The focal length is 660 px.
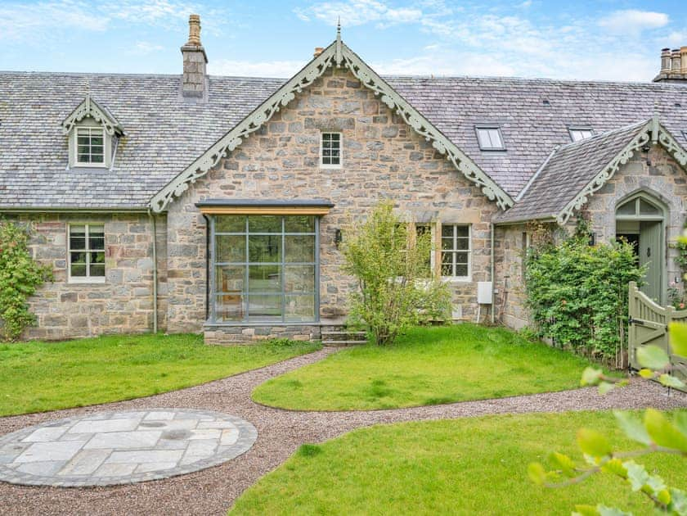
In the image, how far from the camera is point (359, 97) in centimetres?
1781

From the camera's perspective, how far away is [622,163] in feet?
47.7

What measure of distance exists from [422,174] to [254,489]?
41.1ft

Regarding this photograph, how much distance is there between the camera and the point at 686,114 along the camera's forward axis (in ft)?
73.4

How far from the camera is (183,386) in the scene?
11.9 m

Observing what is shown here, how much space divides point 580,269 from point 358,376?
4.93 metres

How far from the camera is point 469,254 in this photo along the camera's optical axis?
1853 centimetres

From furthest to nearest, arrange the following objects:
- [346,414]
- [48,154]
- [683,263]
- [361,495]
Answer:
[48,154], [683,263], [346,414], [361,495]

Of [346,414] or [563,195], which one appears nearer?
[346,414]

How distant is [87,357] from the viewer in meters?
14.8

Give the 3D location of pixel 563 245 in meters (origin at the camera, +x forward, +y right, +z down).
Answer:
(14.37, 4.80, -0.28)

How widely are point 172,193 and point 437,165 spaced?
721 cm

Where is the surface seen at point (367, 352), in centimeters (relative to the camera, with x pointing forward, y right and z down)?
(1496, 55, 215)

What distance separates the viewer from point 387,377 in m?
12.4

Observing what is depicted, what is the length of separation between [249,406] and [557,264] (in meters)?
7.45

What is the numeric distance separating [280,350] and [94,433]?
6650mm

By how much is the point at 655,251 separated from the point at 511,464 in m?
10.2

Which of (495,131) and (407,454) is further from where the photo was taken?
(495,131)

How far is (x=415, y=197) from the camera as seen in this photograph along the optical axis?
717 inches

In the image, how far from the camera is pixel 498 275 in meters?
18.4

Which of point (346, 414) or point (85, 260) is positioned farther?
point (85, 260)

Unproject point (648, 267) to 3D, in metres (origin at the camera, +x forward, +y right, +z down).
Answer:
(16.16, 7.51, 0.23)

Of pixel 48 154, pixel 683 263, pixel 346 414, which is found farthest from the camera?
pixel 48 154
